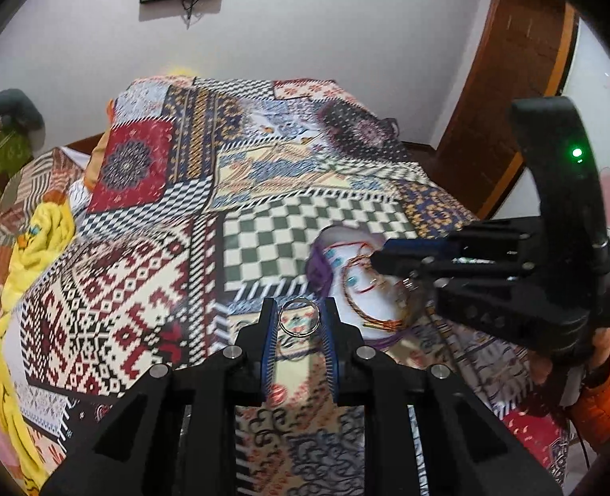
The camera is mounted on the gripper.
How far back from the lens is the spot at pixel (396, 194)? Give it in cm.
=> 30.3
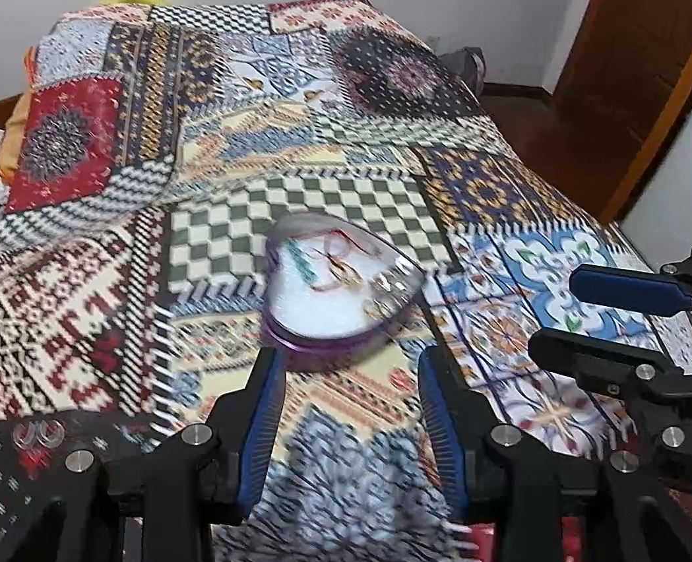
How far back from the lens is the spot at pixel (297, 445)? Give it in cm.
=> 19.7
